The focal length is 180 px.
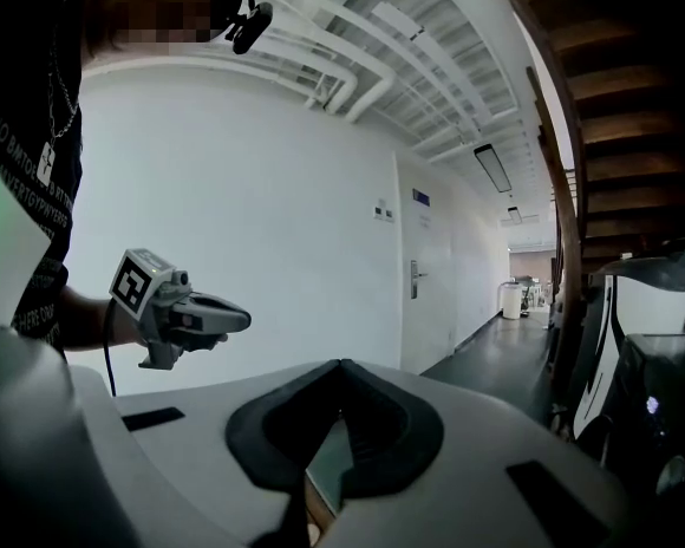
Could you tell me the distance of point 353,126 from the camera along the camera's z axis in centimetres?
119.6

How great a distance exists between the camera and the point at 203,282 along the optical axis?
0.698 m

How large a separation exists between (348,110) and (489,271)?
11.977ft

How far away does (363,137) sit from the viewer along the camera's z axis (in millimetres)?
1243

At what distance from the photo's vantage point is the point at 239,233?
790mm

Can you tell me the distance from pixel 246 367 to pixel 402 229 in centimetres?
146.4

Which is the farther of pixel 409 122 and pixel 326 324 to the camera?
pixel 409 122

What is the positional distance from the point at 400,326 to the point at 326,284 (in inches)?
30.37

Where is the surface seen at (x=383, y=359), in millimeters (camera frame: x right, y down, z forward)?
(319, 670, 1293)

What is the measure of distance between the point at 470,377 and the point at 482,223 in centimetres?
278.0

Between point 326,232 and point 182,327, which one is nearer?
point 182,327

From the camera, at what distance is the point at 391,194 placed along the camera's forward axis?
1.386 meters

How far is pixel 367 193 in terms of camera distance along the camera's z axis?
4.082 feet

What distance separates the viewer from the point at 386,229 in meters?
1.337

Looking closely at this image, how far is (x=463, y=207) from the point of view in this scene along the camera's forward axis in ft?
7.485

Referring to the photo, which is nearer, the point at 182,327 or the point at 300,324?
the point at 182,327

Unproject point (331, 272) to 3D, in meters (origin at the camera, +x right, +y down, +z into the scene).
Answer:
(-0.068, -0.011, 1.065)

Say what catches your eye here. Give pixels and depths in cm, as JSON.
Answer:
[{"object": "door", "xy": [423, 280], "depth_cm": 158.5}]
